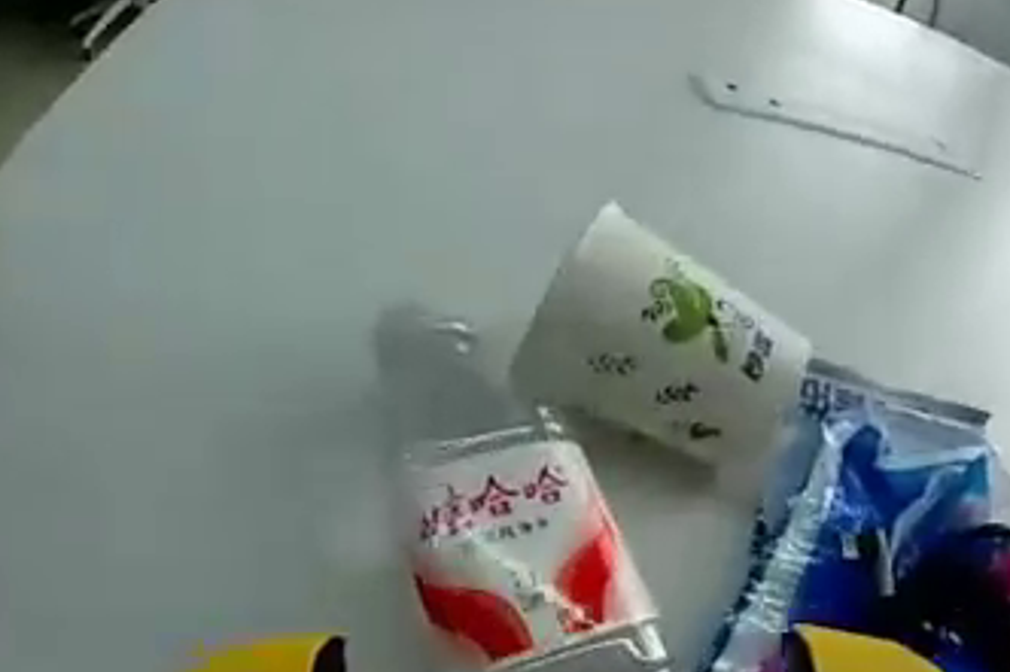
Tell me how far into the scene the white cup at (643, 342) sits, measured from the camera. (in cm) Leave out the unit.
18.4
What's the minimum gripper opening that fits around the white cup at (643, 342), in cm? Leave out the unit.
5.3
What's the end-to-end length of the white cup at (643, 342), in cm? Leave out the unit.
7.9
